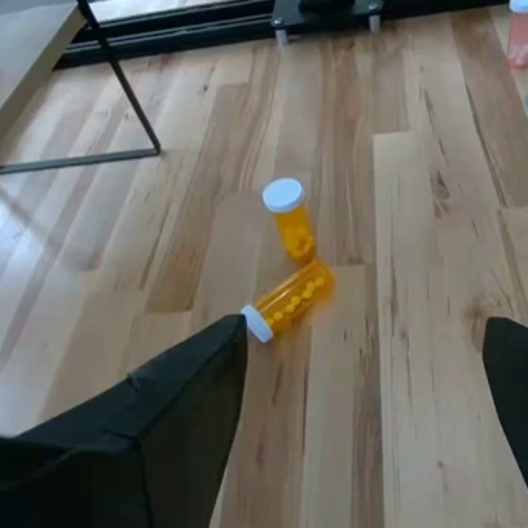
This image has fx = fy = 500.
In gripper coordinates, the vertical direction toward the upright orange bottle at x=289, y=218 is down.
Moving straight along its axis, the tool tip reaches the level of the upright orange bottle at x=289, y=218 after 23 cm.
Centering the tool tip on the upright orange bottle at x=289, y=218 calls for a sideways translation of 4 cm to the left.
